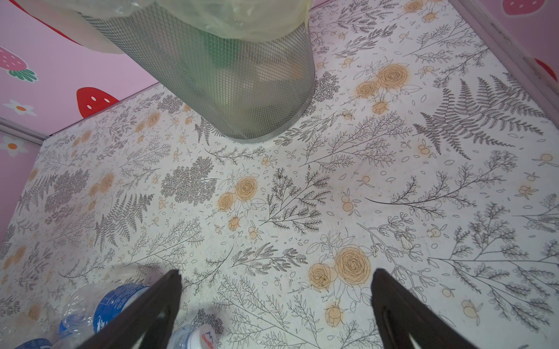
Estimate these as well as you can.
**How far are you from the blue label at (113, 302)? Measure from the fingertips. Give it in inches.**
Approximately 11.7 inches

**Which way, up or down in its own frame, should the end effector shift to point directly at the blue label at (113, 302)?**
Down

